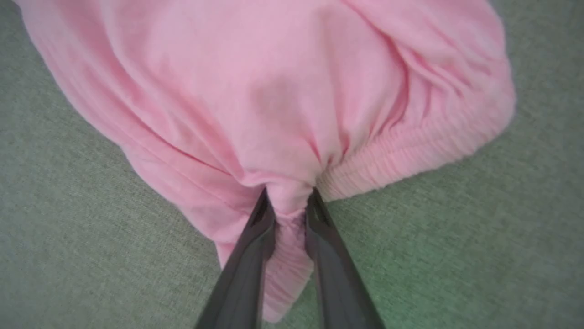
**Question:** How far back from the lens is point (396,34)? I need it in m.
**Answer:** 0.082 meters from the camera.

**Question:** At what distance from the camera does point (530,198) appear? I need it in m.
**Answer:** Roughly 0.086 meters from the viewpoint.

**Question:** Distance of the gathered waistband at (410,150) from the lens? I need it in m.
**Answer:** Looks like 0.083 meters.

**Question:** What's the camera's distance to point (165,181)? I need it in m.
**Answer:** It's 0.093 meters away.

